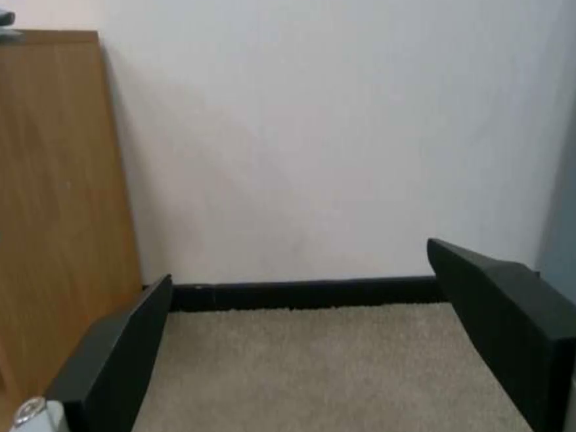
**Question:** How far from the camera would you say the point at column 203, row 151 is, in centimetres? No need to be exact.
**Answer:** 61 cm

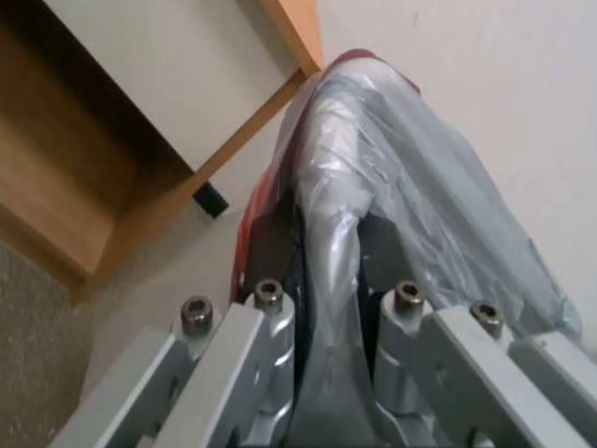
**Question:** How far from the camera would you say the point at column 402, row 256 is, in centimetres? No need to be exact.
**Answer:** 11 cm

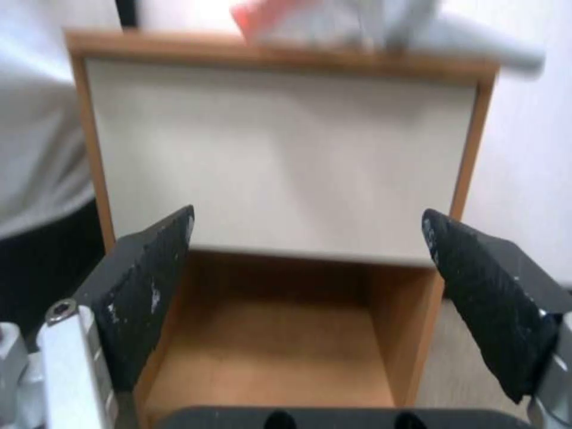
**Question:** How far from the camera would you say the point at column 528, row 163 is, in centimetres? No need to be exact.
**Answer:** 58 cm

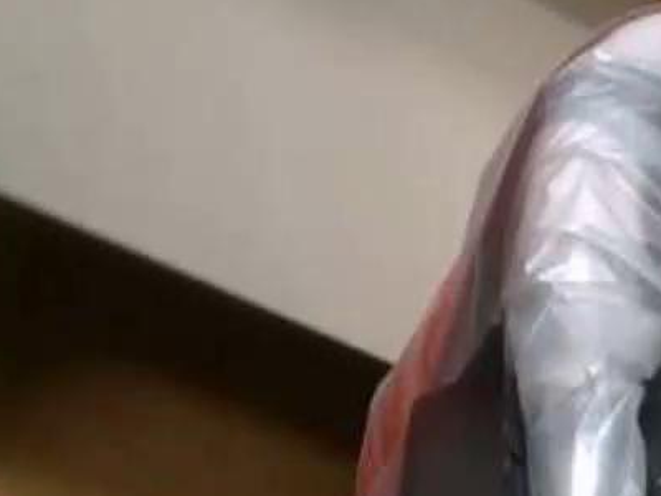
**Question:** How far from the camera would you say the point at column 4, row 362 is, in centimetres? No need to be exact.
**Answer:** 60 cm

